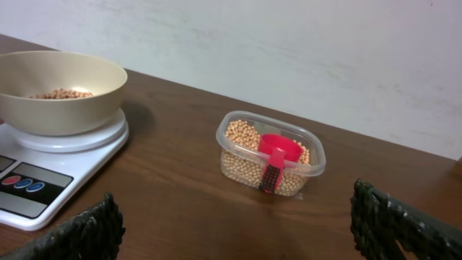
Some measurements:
Q1. Going 100 millimeters along the direction the fingers point: short of the scale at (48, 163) still?
A1. yes

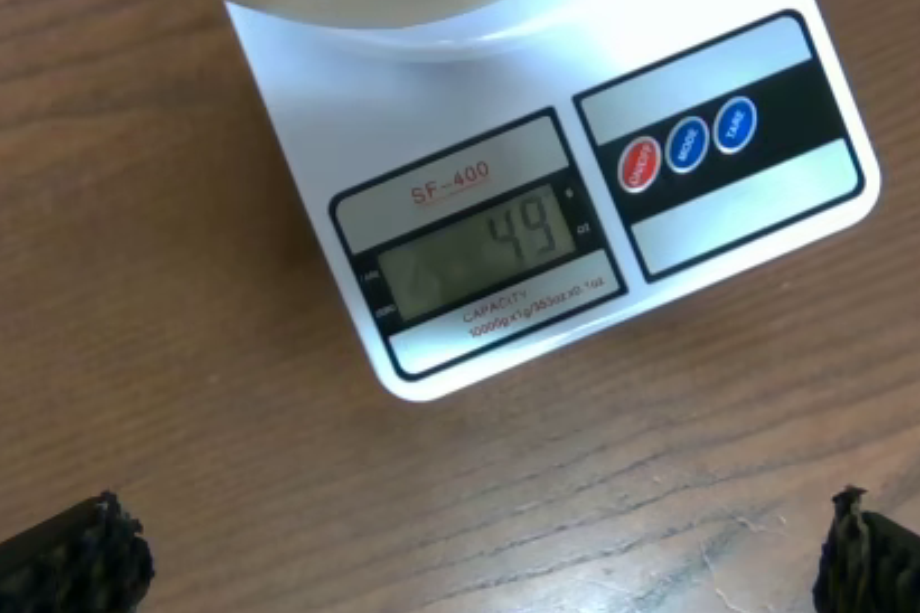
Q2. Going 80 millimeters along the direction the fingers point: short of the scale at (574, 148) still?
A2. yes

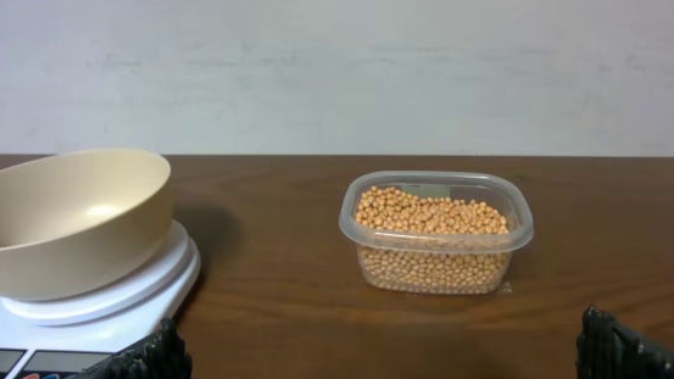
Q3. Going 200 millimeters along the direction the fingers point: short of the scale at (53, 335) still?
A3. no

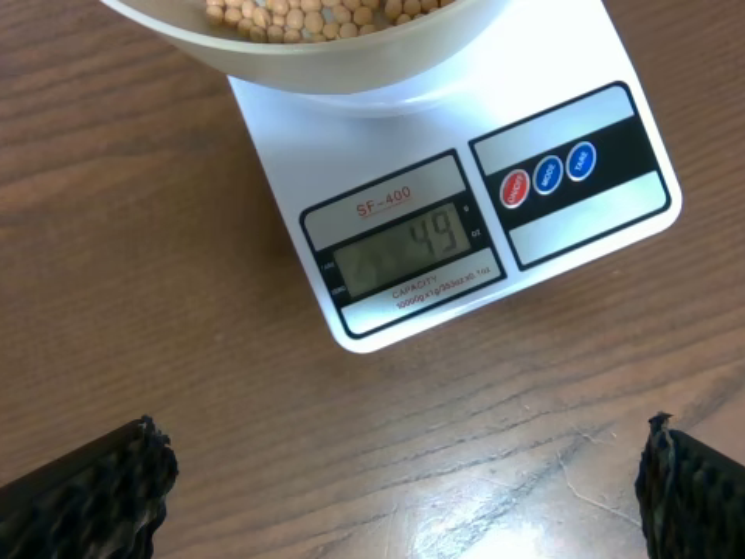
Q4. Going 40 millimeters along the direction the fingers point: short of the bowl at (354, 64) still?
A4. yes

